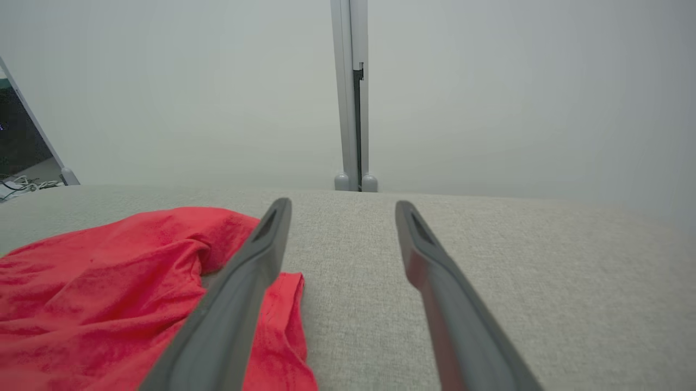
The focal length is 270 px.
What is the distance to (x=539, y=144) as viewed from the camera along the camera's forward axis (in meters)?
0.541

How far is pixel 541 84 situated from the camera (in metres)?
0.485

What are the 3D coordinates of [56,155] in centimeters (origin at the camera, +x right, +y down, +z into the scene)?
(-96.6, -12.9, 83.4)

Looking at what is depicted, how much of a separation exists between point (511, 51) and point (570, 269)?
0.413 meters

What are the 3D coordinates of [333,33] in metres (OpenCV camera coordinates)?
(-0.027, -0.312, 0.513)

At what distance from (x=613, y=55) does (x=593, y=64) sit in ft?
0.107

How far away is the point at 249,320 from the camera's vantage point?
0.067 metres

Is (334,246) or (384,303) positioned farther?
(334,246)

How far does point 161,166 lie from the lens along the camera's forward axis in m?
0.775

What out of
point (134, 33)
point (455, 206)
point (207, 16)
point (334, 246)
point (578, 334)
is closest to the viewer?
point (578, 334)

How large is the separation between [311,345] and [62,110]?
1040 mm

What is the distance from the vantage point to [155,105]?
0.668 meters

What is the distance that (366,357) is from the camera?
176 mm

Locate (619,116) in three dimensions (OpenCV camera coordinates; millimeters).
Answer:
(520, -148, 482)

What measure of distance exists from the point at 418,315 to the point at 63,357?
0.241 meters

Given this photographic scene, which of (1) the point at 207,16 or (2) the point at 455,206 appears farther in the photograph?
(1) the point at 207,16

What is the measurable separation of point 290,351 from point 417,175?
54.4 centimetres

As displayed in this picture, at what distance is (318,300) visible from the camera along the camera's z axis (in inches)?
8.48

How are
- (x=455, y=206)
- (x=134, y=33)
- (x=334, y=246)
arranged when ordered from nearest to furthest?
(x=334, y=246) → (x=455, y=206) → (x=134, y=33)

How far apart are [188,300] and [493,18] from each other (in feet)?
1.939

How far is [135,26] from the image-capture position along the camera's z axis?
57.2cm

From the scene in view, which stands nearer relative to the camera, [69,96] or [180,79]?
[180,79]

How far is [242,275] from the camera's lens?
7.1 centimetres
